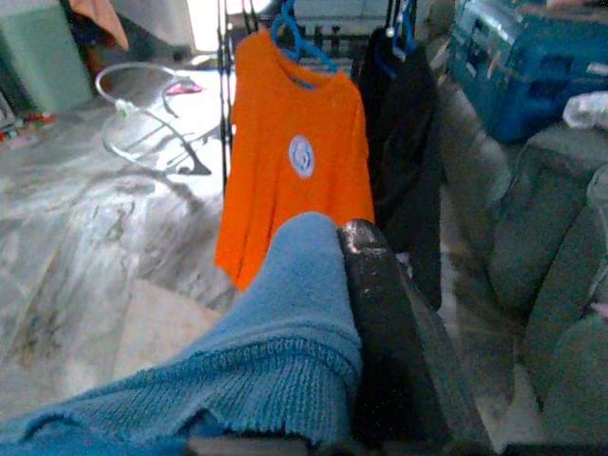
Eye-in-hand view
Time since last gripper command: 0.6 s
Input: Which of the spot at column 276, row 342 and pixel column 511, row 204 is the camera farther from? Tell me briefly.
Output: Pixel column 511, row 204 is farther.
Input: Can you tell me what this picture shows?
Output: A gripper with one finger covered in blue knit fabric points toward an orange top and a dark garment hanging on a rack above a marble-look floor.
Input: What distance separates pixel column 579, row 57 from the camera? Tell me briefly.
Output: Pixel column 579, row 57 sits about 80.0 cm away.
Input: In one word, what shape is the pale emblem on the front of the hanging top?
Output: Oval
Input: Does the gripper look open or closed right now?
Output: It looks closed, with its two fingers side by side.
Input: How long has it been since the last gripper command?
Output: 0.6 seconds
